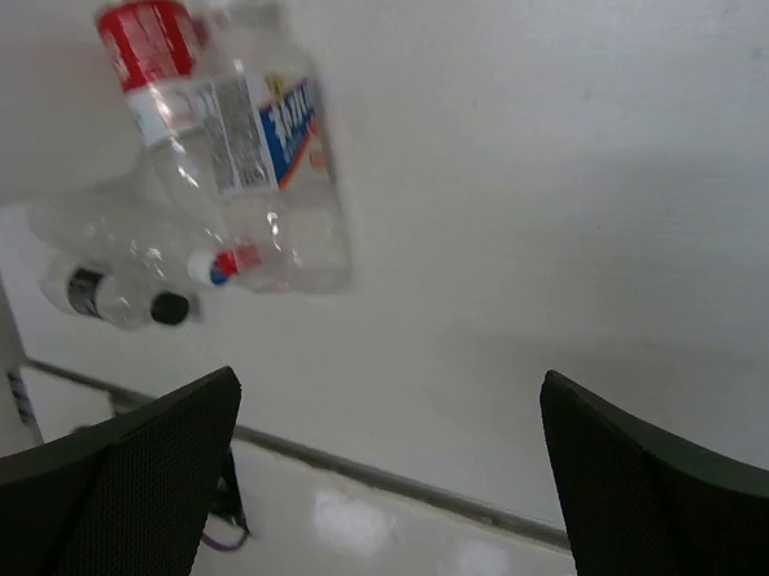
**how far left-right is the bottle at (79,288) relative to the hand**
left: 302 mm

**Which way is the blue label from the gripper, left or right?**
left

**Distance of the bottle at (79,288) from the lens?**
466 mm

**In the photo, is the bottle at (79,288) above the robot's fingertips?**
yes

